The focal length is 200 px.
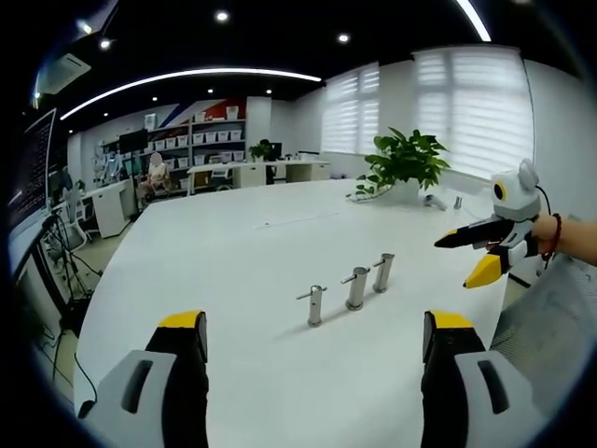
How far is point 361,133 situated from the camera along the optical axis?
3146mm

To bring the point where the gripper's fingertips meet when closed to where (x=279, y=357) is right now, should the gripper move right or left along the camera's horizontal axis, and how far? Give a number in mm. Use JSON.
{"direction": "left", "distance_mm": 41}

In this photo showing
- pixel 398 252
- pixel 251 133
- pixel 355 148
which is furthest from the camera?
pixel 251 133

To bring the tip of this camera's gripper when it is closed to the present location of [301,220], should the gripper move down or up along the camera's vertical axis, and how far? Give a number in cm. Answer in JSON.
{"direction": "up", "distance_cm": 7.9}

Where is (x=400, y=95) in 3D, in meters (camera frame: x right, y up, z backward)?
(1.323, 1.969, -2.249)

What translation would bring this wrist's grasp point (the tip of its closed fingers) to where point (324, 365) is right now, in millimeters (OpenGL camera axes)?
(10, -96, -66)

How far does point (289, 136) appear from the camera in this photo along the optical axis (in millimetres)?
5297

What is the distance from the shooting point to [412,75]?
1939 millimetres

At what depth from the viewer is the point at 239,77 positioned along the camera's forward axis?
374.0 centimetres

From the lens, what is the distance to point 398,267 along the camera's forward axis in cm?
37.1

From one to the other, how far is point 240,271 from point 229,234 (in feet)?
0.575

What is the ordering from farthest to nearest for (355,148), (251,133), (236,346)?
(251,133) → (355,148) → (236,346)

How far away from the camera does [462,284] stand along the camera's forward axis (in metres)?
0.301

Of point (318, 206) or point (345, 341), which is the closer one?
point (345, 341)

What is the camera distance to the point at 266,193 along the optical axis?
36.66 inches

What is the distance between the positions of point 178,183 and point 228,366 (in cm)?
535.6

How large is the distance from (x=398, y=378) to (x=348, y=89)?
4202 millimetres

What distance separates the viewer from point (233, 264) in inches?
14.31

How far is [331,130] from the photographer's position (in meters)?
3.835

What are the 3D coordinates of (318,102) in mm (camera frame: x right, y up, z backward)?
(153, 2997, -4046)

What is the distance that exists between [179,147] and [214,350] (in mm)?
5380

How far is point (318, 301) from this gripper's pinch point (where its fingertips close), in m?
0.112

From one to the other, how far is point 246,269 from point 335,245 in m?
0.206

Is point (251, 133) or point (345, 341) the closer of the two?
point (345, 341)

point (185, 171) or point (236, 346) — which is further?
point (185, 171)

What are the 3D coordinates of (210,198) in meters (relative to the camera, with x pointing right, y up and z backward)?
(-0.487, 0.139, -0.849)

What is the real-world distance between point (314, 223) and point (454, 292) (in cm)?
41.5
